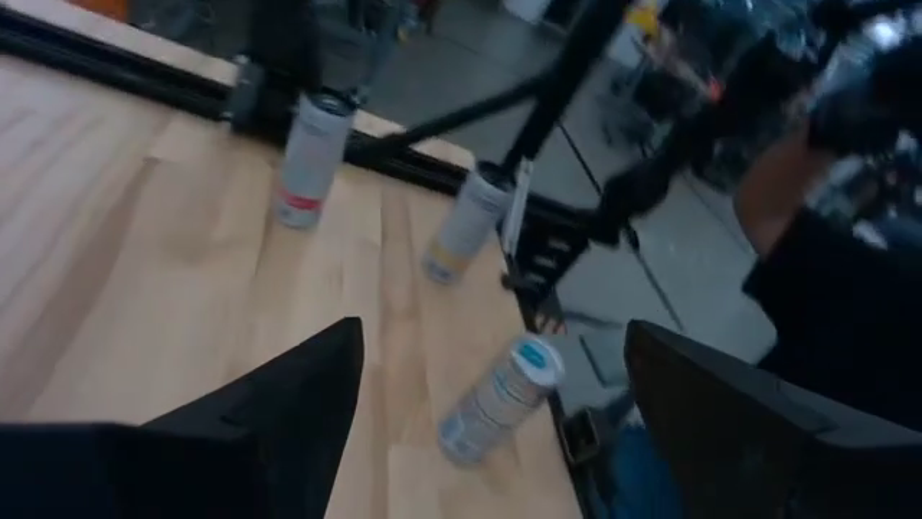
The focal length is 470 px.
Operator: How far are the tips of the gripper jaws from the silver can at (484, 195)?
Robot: 41.7 cm.
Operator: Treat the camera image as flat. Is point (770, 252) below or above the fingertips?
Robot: Above.
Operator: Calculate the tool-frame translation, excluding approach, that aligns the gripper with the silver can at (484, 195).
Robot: Right 1.1 cm; down 4.9 cm.
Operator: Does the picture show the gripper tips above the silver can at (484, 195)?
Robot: No.
